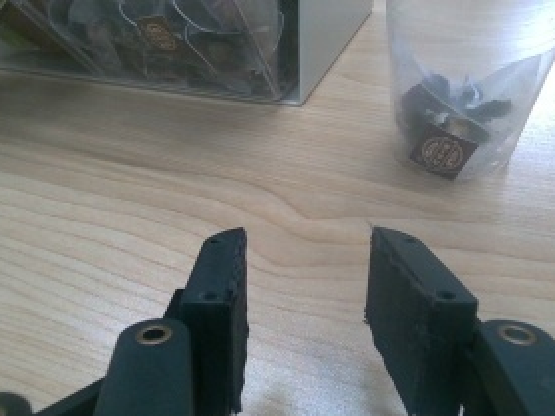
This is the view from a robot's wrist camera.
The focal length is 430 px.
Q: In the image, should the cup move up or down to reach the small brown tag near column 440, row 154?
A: down
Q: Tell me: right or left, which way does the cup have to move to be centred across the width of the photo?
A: left
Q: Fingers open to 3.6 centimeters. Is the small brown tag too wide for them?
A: nope
